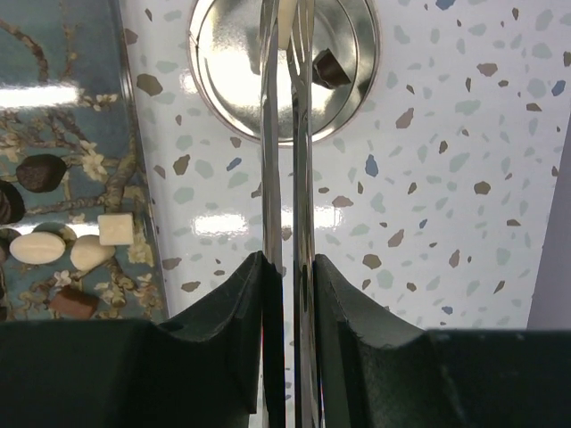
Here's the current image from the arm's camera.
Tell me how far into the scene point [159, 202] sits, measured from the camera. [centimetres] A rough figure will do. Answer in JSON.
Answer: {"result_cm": 32}
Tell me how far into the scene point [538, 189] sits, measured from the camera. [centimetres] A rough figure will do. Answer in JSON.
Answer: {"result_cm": 37}
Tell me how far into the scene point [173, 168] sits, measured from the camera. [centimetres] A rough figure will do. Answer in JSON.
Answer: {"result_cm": 31}
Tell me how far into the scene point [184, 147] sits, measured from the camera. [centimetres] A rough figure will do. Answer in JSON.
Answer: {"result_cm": 31}
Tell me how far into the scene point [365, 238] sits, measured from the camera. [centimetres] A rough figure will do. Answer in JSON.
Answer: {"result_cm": 36}
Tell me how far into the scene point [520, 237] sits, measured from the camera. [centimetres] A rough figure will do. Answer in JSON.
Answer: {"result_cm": 39}
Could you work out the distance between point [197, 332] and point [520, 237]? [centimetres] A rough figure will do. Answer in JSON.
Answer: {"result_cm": 42}
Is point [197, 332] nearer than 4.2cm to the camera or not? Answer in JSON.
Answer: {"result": false}
